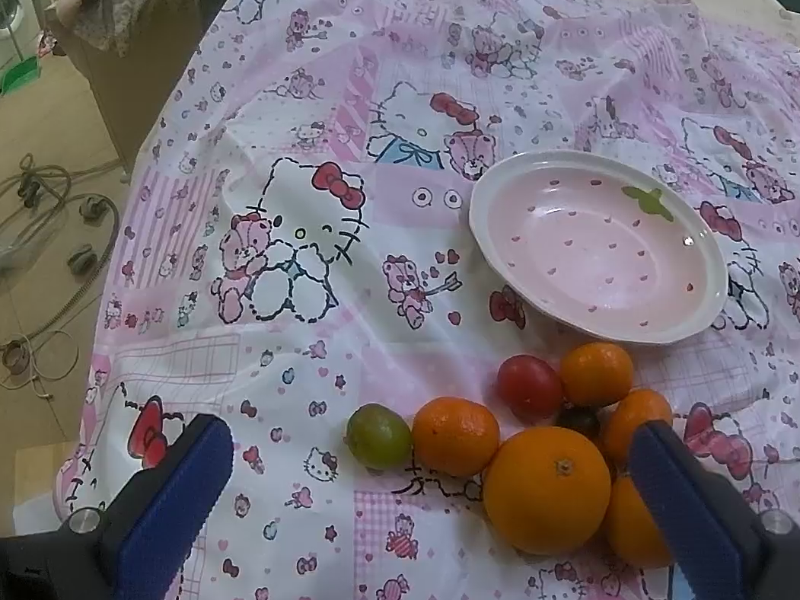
Not the length, the width: how wide is the red tomato (millimetres)?
Answer:
about 40 mm
closer to camera: the large orange at (546, 487) or the red tomato?
Answer:
the large orange
